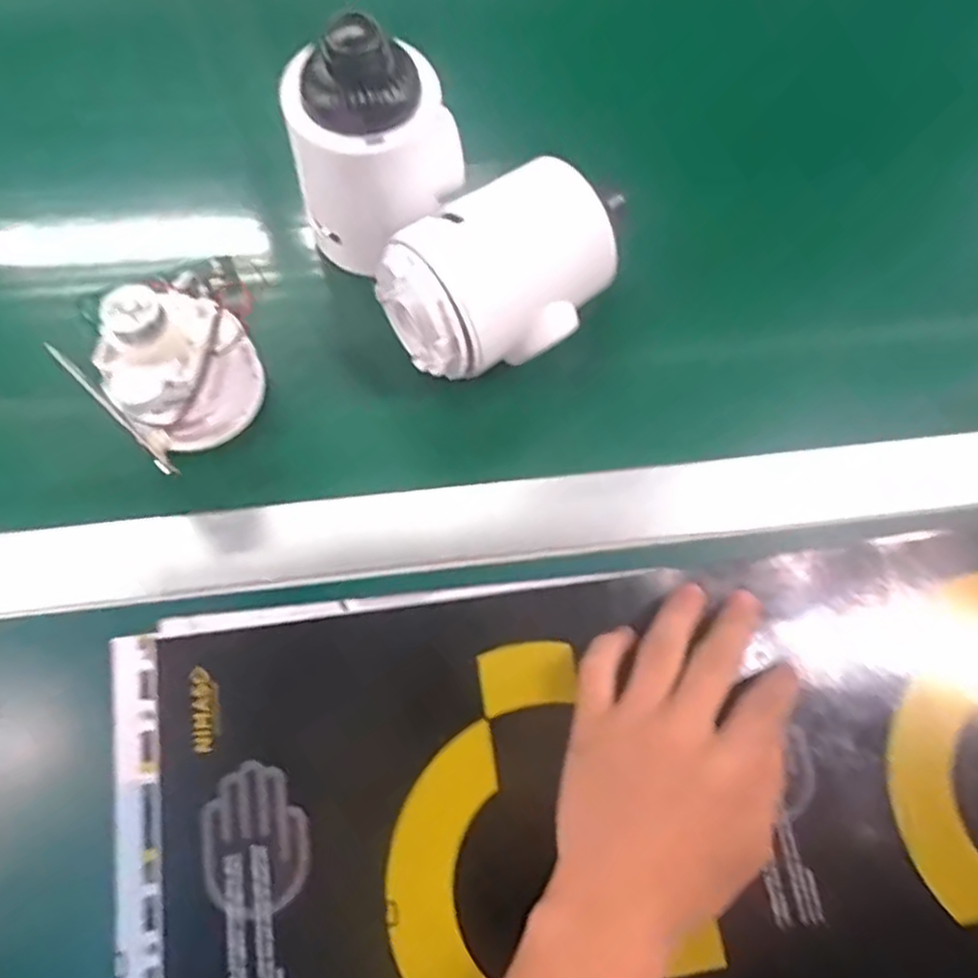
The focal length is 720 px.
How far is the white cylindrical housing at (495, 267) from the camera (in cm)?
37.7
